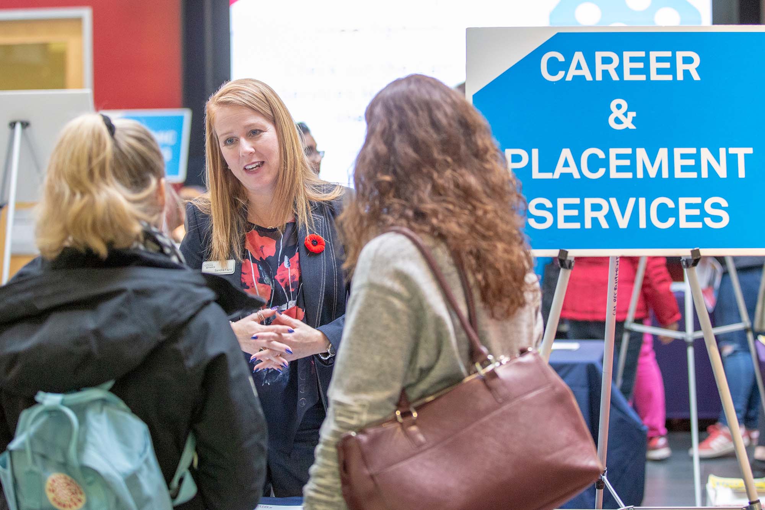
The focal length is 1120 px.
farther of the dark blazer and the olive green sweater:
dark blazer
camera-to-woman with curly brown hair @ x=395, y=280 distance (m):
1.80
the sneaker @ x=718, y=442 depth (from camera) (m):
4.58
